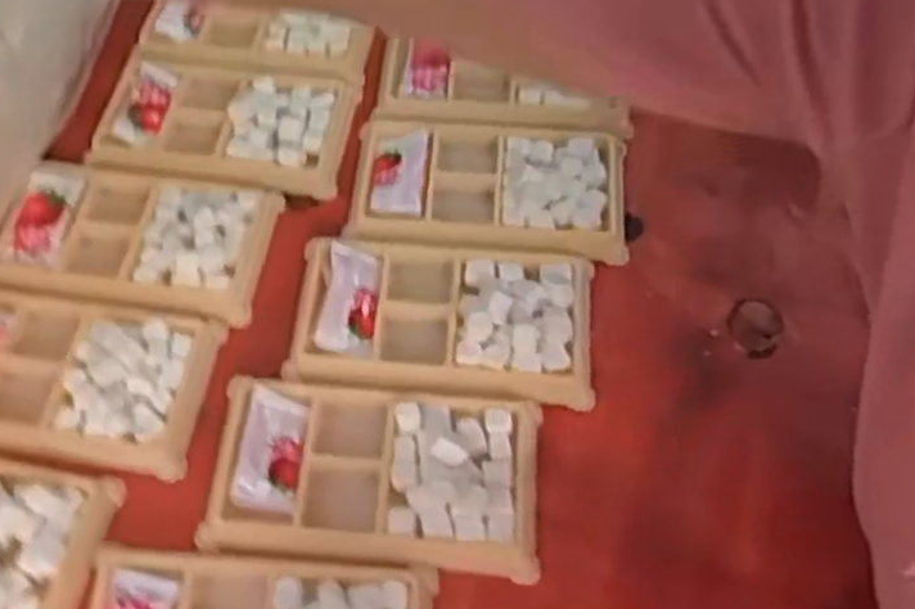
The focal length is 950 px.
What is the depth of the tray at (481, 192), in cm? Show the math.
Endpoints: (356, 173), (623, 201)
Actual size ~ 13.7 cm
Size in the image = sqrt((623 - 356)**2 + (201 - 173)**2) = 268 px
Distance from the camera = focal length * actual size / size in the image = 950 * 13.7 / 268 = 48.6 cm
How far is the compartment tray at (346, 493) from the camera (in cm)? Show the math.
Endpoints: (217, 460), (536, 493)
Actual size ~ 13.5 cm
Size in the image = sqrt((536 - 217)**2 + (493 - 460)**2) = 321 px
Distance from the camera = focal length * actual size / size in the image = 950 * 13.5 / 321 = 40.0 cm
